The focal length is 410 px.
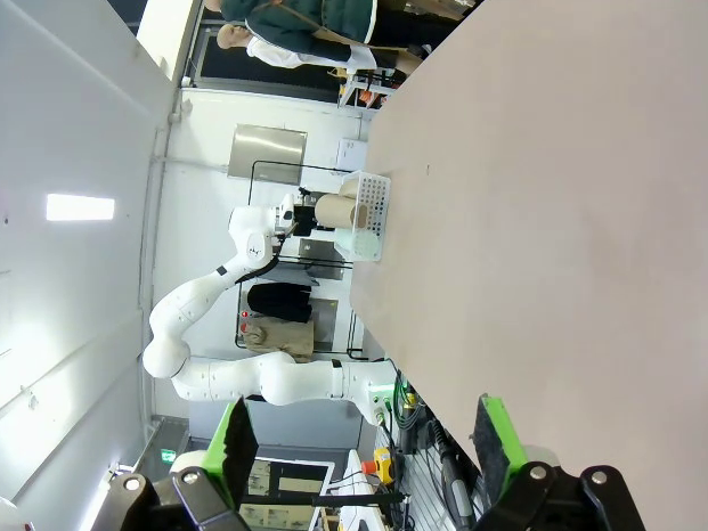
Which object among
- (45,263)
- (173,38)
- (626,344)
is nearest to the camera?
(626,344)

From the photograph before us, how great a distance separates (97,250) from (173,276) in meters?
1.349

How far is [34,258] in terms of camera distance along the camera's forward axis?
180.1 cm

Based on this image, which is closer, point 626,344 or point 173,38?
point 626,344

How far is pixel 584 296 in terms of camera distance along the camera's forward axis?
0.292 metres

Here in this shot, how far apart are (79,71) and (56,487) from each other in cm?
259.9

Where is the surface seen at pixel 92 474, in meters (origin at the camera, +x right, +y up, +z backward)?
(-2.036, -1.600, -2.463)

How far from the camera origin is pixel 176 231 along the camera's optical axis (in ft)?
13.024

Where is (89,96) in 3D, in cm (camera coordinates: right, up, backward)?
(-170.5, 110.9, -213.5)

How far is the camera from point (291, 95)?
4168 mm

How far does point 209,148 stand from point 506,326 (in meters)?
4.152

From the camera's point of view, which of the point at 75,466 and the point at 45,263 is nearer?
the point at 45,263

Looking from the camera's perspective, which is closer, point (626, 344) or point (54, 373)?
point (626, 344)

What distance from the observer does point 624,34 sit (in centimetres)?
24.1

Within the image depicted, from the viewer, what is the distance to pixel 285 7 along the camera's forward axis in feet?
5.633

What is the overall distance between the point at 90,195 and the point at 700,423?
310.6 cm

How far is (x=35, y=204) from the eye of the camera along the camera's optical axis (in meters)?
1.765

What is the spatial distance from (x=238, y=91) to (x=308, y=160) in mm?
1074

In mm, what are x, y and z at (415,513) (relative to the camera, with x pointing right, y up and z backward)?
(151, -607, -883)

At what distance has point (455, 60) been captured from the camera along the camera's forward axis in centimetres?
58.9

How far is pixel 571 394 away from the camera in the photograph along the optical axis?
28.9 centimetres

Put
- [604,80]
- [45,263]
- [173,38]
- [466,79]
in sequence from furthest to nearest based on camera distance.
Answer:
[173,38] → [45,263] → [466,79] → [604,80]

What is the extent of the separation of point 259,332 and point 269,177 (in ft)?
5.196
